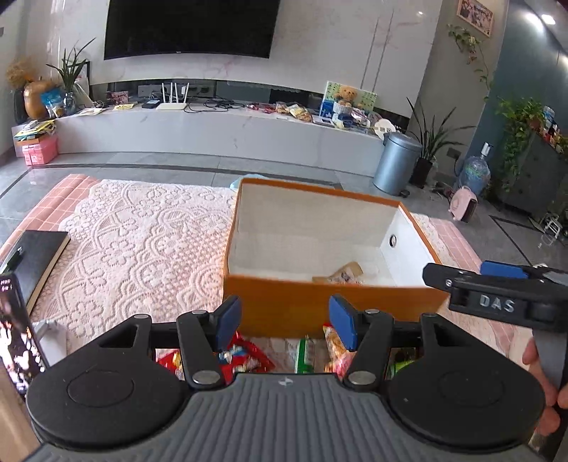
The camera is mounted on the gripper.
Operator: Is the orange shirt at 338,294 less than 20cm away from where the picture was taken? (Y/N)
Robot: not in frame
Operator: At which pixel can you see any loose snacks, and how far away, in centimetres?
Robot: 249,355, 28.2cm
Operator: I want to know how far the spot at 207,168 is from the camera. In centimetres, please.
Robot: 156.4
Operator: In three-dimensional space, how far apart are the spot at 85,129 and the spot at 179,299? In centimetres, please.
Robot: 190.3
